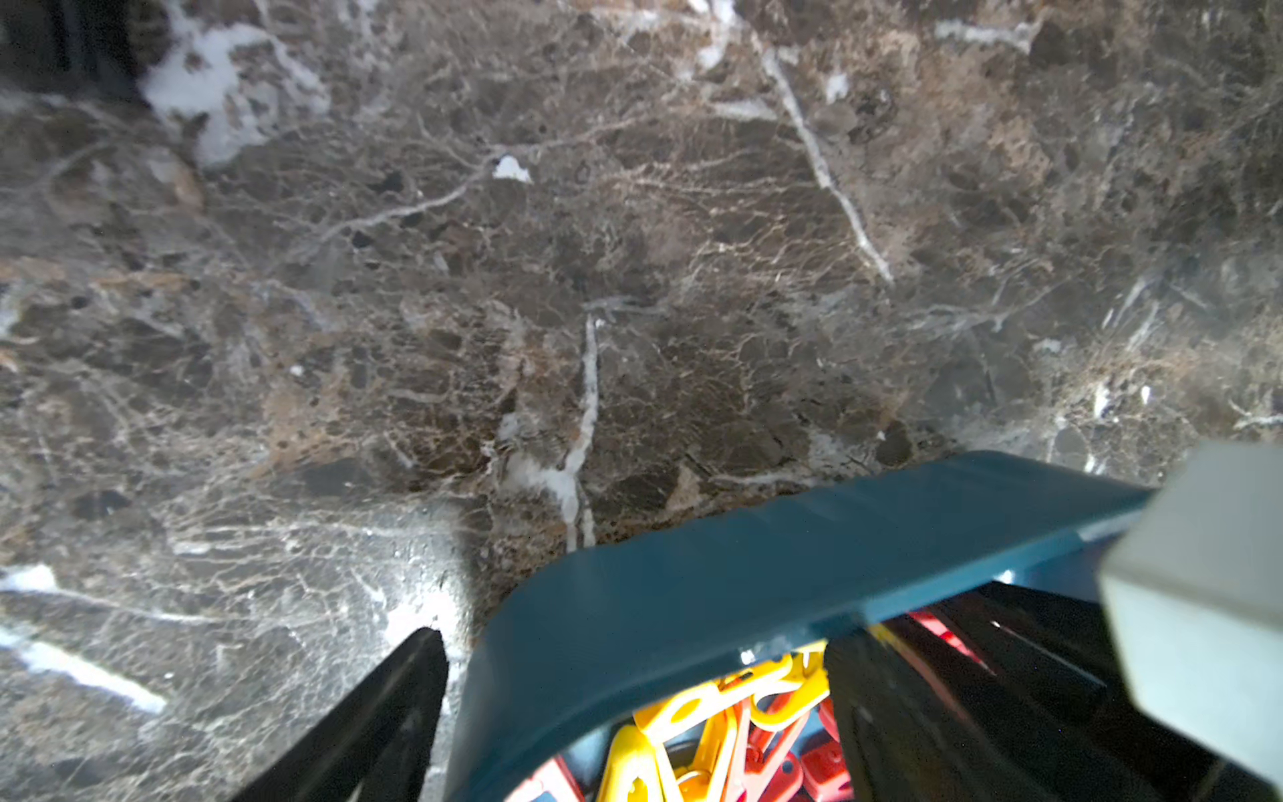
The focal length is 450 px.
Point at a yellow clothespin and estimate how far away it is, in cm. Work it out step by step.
Position in the image: (665, 720)
Opposite edges: (640, 730), (792, 668)
Span in pixels = √((792 − 640)² + (730 − 668)²) = 164 px
Physical span ≈ 5.5 cm
Depth = focal length × physical span ÷ span in pixels = 450 × 5.5 ÷ 164 = 15.1 cm
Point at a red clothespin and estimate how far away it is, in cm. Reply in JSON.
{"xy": [826, 778], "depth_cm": 17.3}
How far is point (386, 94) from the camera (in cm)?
10.5
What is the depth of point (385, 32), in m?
0.103
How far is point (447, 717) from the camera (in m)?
0.138
